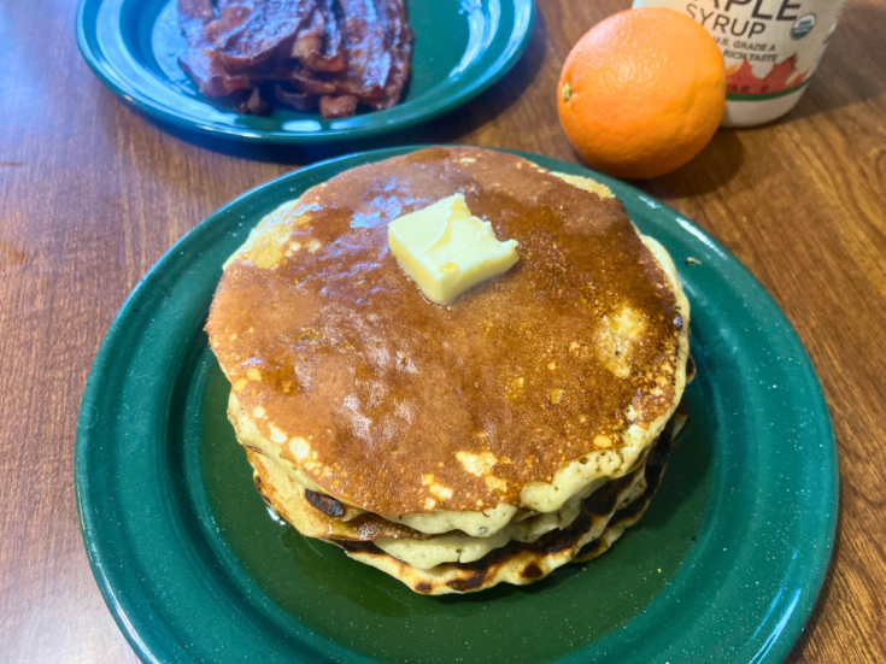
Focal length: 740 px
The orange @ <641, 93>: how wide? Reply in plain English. 7.3 centimeters
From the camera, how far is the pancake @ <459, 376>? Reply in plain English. I'd estimate 22.2 centimeters.
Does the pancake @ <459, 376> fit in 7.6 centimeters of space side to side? no
